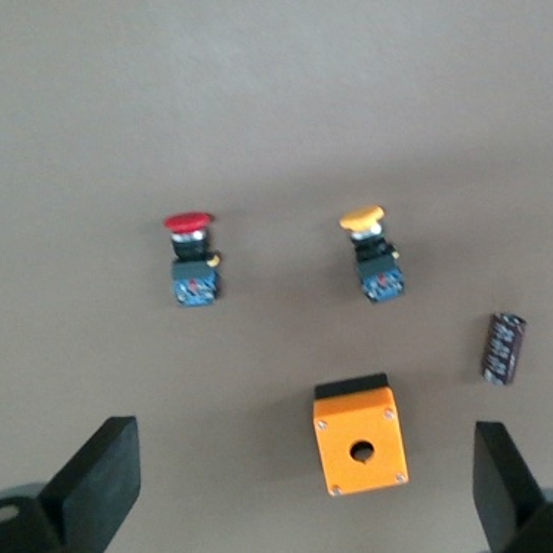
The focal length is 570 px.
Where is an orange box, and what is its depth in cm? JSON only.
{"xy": [357, 428], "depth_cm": 49.4}
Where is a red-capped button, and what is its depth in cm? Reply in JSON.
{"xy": [184, 224], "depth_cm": 48.9}
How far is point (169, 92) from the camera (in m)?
0.48
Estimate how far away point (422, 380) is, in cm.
55.7
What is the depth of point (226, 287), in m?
0.53
